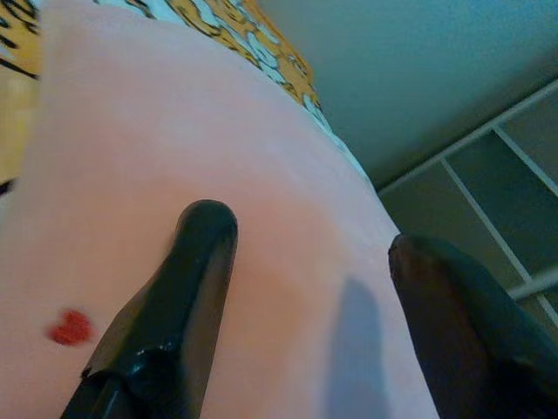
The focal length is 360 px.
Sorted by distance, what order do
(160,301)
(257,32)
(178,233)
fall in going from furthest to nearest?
1. (257,32)
2. (178,233)
3. (160,301)

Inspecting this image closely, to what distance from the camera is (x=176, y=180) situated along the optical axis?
0.414 ft

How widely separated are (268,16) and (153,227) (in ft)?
3.590

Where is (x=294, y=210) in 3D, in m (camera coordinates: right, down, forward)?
(0.005, 0.000, 0.158)

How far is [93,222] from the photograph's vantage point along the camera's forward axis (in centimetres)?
10.4

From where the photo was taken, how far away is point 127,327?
6.2 cm

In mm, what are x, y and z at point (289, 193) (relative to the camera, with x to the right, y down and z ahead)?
(3, -8, 162)

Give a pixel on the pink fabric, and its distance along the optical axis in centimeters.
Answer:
(174, 175), 12.8 centimeters

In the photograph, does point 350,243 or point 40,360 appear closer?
point 40,360

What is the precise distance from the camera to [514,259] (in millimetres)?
1065

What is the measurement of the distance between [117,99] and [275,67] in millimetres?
711

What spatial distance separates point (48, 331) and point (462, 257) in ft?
0.327

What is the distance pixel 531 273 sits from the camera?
103.3cm

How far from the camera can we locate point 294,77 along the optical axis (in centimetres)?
87.3

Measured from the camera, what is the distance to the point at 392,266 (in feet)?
0.346

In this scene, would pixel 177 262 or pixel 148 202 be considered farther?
pixel 148 202

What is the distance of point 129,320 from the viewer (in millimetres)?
63

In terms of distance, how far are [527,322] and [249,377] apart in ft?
0.219
